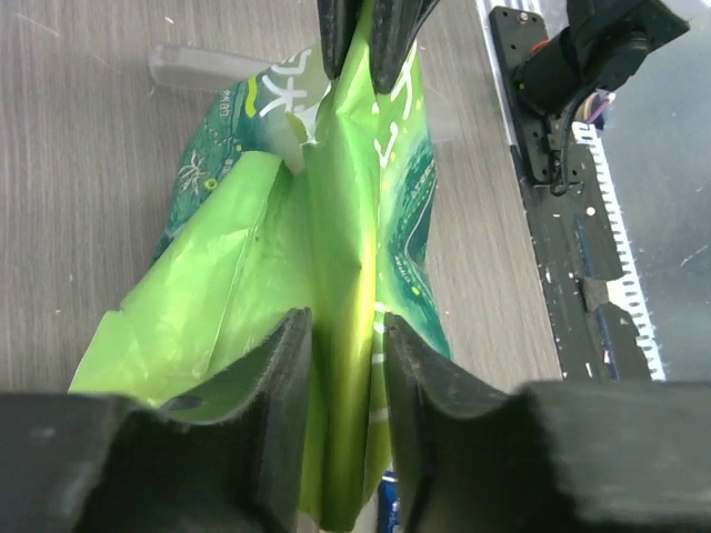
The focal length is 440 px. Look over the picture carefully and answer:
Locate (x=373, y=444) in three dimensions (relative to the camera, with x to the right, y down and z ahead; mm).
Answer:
(5, 52, 128)

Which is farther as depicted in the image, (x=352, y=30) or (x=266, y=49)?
(x=266, y=49)

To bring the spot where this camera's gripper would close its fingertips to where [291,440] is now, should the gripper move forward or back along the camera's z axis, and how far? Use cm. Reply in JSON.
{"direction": "back", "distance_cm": 5.1}

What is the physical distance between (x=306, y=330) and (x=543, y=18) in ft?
1.731

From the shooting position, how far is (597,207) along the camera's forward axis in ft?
1.477

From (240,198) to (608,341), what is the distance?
0.389 m

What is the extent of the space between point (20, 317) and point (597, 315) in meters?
0.459

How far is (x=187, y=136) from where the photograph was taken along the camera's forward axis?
314 mm

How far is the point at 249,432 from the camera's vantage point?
58 mm

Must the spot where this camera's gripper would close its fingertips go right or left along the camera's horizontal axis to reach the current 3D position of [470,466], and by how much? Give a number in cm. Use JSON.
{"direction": "right", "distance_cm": 1.7}

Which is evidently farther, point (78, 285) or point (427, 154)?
point (78, 285)

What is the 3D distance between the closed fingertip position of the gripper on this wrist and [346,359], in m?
0.025

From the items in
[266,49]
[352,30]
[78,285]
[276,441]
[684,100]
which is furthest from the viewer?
[684,100]

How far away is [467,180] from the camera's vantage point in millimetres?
400

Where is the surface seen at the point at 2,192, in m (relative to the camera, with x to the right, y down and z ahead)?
(-0.217, -0.047, 0.264)

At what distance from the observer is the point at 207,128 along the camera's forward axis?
0.665 feet

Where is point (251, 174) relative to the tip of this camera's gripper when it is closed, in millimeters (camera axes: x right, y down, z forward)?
(-37, -55, 19)

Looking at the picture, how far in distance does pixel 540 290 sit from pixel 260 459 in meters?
0.383

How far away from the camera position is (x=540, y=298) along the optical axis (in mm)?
398

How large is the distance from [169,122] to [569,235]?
0.371m

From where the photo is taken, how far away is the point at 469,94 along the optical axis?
1.398 feet

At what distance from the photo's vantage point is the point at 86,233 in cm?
27.6

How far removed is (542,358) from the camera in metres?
0.383

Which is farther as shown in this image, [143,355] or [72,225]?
[72,225]

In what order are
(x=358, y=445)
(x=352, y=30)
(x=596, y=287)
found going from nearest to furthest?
(x=358, y=445) < (x=352, y=30) < (x=596, y=287)

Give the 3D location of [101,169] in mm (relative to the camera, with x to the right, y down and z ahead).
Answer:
(-170, -66, 288)

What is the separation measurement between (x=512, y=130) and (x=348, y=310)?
0.377 meters
